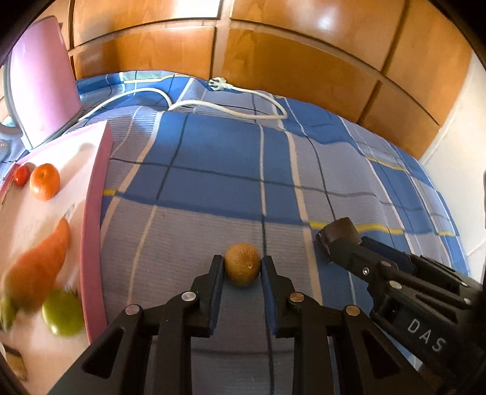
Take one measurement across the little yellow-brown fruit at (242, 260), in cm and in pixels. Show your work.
True span ~ 2.8 cm
Opposite edges: (242, 243), (242, 286)
Apparent span = 286 - 243 = 43 px
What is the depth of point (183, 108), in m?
0.217
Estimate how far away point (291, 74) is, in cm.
30.9
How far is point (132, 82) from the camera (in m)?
0.278
